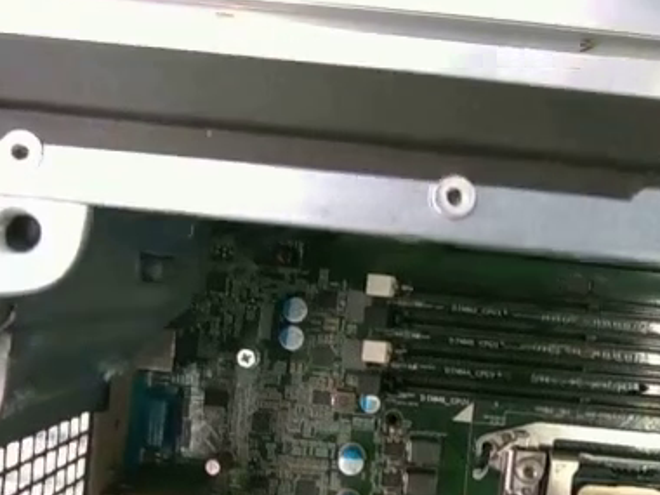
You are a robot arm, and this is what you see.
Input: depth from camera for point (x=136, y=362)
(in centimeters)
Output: About 20.4 cm.
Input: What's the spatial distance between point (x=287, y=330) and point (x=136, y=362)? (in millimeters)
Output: About 46 mm.
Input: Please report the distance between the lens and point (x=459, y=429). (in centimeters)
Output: About 22.1 cm.
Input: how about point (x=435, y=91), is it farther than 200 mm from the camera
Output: No.
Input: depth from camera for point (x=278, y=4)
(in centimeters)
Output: About 25.9 cm.
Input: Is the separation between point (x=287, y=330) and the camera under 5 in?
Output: No.
